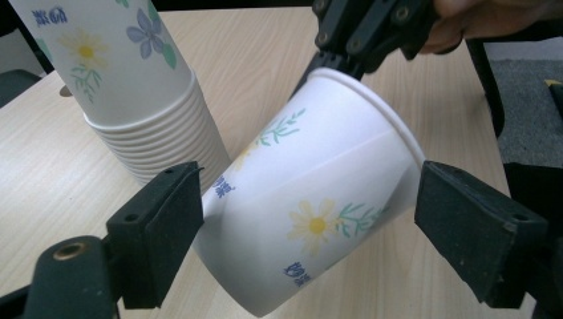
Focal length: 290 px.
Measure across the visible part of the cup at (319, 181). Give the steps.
Physical size: about 8.1 cm
Endpoints: (219, 283), (390, 111)
Apparent size = sqrt((390 - 219)^2 + (283 - 111)^2) = 243 px
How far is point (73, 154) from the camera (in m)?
0.310
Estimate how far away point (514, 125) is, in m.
1.200
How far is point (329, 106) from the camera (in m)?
0.095
